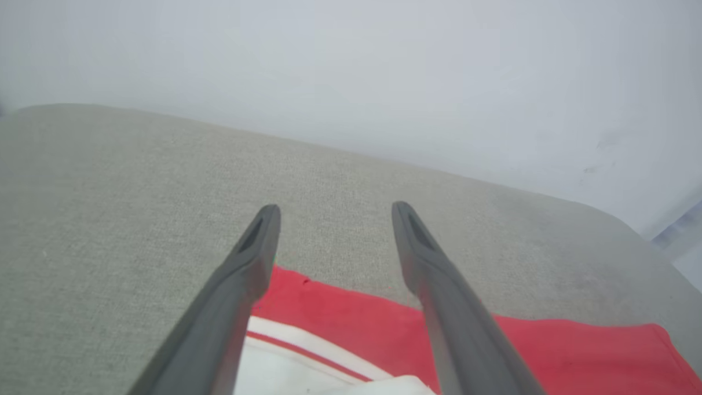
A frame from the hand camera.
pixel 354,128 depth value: 622 mm
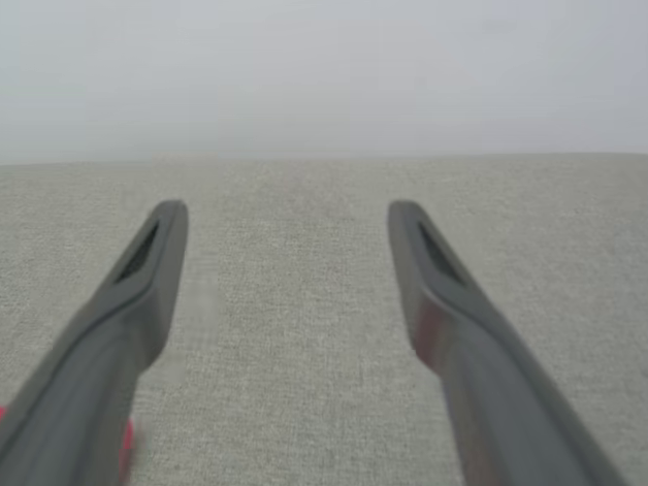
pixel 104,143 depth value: 652 mm
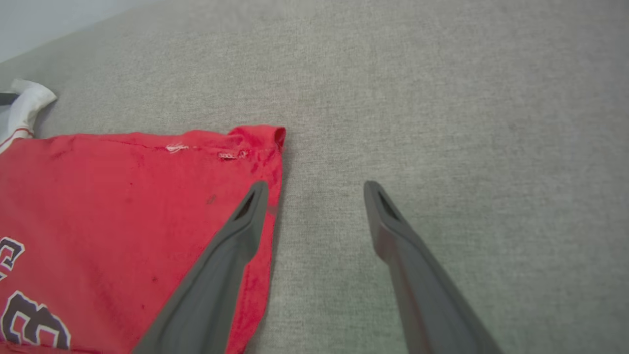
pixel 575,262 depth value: 105 mm
